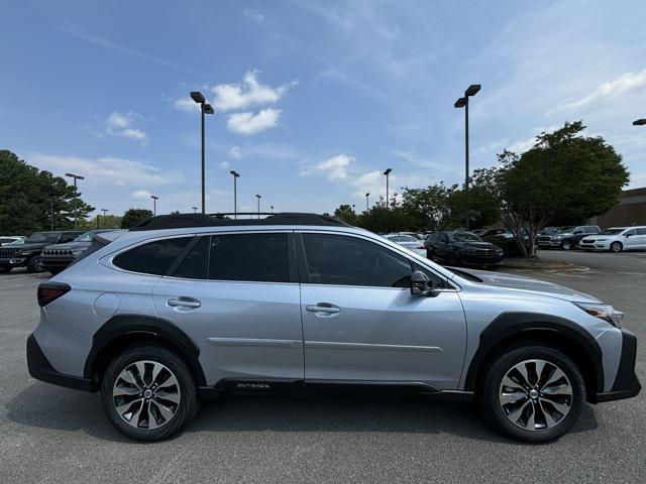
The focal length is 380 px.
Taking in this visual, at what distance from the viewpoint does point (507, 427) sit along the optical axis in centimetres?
293

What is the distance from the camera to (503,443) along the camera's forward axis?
9.59 feet

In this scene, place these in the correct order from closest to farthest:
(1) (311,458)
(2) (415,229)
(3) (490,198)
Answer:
(1) (311,458) → (3) (490,198) → (2) (415,229)

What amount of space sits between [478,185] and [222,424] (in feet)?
59.0

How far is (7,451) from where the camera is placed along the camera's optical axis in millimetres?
2871

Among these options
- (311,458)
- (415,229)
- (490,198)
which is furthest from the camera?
(415,229)

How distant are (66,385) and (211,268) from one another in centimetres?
150

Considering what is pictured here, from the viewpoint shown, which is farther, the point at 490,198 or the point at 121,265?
the point at 490,198

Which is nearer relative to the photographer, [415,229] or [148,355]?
[148,355]

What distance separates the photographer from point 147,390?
9.92 feet

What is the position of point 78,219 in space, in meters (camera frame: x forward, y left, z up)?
(69.94, 44.70, 4.15)

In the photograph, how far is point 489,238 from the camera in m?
21.4

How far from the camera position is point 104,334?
2980 mm

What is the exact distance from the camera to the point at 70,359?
3.08 meters

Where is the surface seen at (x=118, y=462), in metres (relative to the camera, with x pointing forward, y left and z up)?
(2.73, 1.46, -1.57)

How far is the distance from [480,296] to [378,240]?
0.92 metres

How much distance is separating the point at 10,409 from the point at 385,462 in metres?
3.43

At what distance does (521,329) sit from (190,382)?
2586 mm

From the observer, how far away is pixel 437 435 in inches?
120

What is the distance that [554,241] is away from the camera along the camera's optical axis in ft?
95.5

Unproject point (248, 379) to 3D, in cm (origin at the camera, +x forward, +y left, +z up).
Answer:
(302, 58, -109)

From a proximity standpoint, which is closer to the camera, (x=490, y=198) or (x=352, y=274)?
(x=352, y=274)

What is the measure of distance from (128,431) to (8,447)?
35.0 inches
